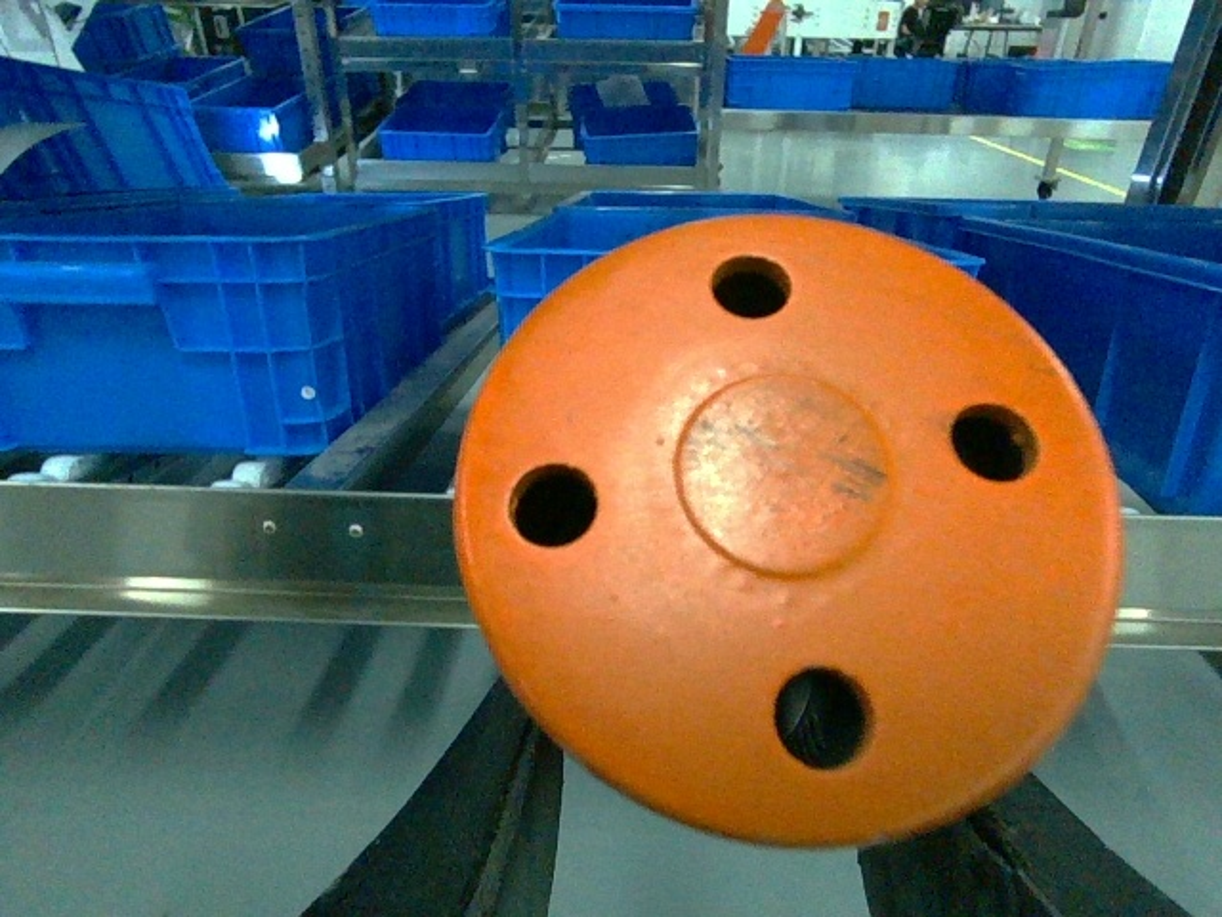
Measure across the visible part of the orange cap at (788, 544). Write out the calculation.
Actual size ≈ 6.3 cm
Edges: (788, 216), (788, 843)
Size in pixels = 843 − 216 = 627 px
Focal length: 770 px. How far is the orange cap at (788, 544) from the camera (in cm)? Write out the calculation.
Distance = focal length × actual size ÷ size in pixels = 770 × 6.3 ÷ 627 = 7.7 cm
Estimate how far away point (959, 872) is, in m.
0.071
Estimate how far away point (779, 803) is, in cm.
6.9
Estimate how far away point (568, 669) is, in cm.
7.2
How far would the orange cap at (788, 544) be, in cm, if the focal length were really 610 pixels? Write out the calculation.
Distance = focal length × actual size ÷ size in pixels = 610 × 6.3 ÷ 627 = 6.1 cm
